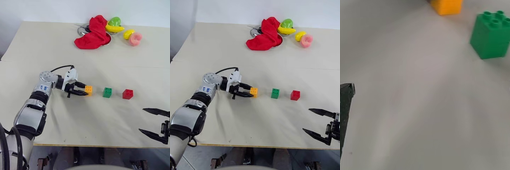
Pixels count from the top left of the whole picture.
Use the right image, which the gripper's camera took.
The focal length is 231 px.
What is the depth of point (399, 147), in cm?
17.2
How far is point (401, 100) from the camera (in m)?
0.201
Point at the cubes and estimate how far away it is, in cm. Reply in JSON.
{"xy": [492, 35], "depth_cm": 22.4}
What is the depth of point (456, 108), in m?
0.199
